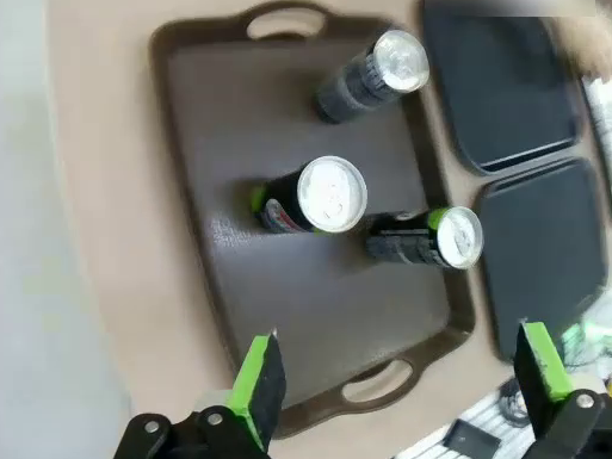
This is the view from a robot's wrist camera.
Input: How far is it from the brown tray located at column 348, row 315 over to the dark can located at column 391, row 70?
Output: around 0.241m
Input: how far away is the dark can located at column 391, row 70 from the camera in this shot
Output: around 0.332m
Input: Looking at the picture, what's the actual width of the dark can located at column 391, row 70?
Output: around 0.047m
